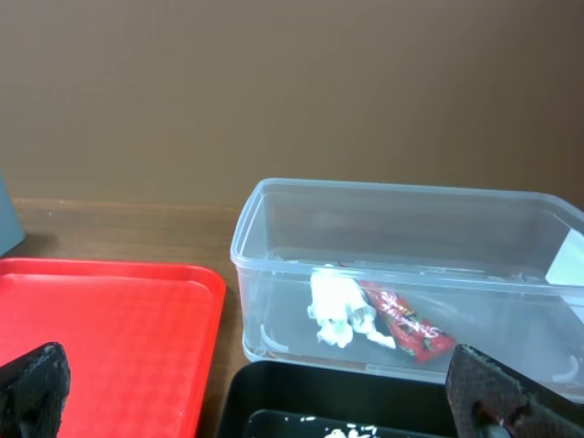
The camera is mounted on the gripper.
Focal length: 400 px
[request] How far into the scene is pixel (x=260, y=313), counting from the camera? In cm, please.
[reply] 31.7 centimeters.
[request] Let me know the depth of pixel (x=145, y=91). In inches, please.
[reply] 21.8 inches.
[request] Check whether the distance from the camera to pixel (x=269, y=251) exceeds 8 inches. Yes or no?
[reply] Yes.
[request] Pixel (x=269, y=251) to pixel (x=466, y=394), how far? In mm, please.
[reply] 379 millimeters.
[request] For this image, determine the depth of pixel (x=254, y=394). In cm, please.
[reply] 28.6 centimeters.
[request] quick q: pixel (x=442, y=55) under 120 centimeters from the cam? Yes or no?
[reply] Yes.
